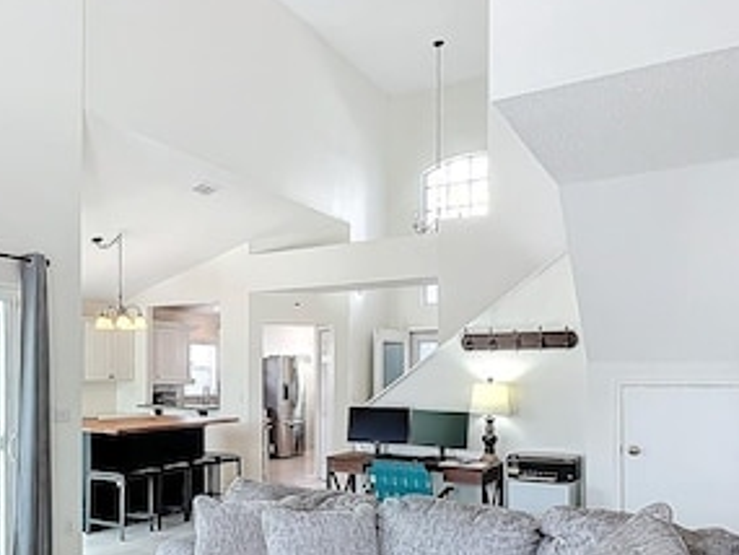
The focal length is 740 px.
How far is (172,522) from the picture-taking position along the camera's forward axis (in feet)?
21.5

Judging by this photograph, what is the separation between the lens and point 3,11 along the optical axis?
4339mm

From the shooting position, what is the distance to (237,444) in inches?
331

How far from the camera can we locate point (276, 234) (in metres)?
8.16

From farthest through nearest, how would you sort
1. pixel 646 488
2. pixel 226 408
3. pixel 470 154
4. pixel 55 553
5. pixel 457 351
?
pixel 470 154 → pixel 226 408 → pixel 457 351 → pixel 646 488 → pixel 55 553

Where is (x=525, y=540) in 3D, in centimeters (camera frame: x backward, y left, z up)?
(-281, -55, -99)

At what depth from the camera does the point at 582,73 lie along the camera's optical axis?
264cm

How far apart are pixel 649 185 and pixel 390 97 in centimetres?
670

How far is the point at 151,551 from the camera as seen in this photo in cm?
541

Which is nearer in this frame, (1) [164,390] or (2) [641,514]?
(2) [641,514]

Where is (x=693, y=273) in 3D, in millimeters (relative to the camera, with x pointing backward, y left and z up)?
(-4372, -1628, -27)

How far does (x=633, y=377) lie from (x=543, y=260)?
2007 mm

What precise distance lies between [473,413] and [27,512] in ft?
13.2

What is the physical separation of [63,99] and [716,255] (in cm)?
388

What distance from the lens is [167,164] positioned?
19.1 ft

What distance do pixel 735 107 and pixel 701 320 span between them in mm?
2007

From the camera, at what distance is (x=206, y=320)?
9.91 metres

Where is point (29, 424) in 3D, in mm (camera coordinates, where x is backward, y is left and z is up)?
(-4163, 2104, -901)

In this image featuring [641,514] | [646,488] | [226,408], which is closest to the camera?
[641,514]

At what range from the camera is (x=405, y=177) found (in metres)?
10.1

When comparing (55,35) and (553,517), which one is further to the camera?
(55,35)

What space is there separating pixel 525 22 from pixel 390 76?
7039mm

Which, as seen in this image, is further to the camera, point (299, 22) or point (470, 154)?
point (470, 154)
